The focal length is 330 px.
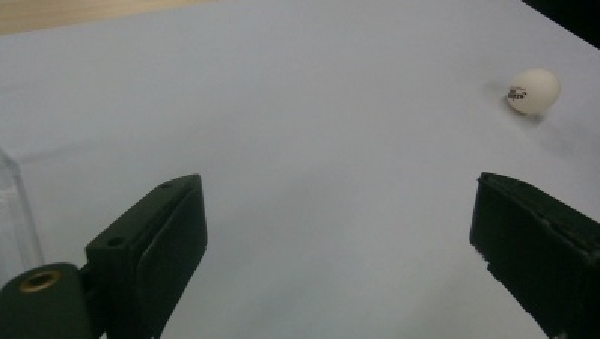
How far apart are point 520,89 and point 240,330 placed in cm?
29.3

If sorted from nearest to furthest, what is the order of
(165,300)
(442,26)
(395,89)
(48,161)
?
(165,300), (48,161), (395,89), (442,26)

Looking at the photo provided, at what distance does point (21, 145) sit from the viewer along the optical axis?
0.653 ft

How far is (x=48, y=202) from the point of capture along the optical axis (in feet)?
0.601

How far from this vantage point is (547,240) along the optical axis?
60mm

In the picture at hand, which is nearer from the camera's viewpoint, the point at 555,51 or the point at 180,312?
the point at 180,312

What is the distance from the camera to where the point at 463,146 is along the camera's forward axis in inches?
10.39

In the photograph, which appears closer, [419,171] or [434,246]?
[434,246]

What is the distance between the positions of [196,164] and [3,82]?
14.2cm

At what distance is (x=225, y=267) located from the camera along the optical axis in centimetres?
18.0

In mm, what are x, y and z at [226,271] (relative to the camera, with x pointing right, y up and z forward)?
(-40, -56, 178)

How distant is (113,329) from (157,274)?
0.012 meters

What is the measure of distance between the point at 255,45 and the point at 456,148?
0.629ft

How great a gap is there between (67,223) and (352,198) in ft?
0.546

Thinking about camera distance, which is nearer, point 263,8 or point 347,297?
point 347,297

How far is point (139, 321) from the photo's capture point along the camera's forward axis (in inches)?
2.51

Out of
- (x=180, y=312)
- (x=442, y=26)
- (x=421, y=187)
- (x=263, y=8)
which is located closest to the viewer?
(x=180, y=312)

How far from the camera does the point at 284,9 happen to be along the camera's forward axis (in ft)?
1.077

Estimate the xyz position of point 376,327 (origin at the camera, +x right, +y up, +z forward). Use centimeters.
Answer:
(4.1, -8.5, 17.5)

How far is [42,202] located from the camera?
0.183m

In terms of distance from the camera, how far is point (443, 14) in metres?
0.385

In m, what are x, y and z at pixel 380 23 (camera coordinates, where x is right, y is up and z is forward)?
(0.086, 0.156, 0.347)

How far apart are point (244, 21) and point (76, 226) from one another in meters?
0.224
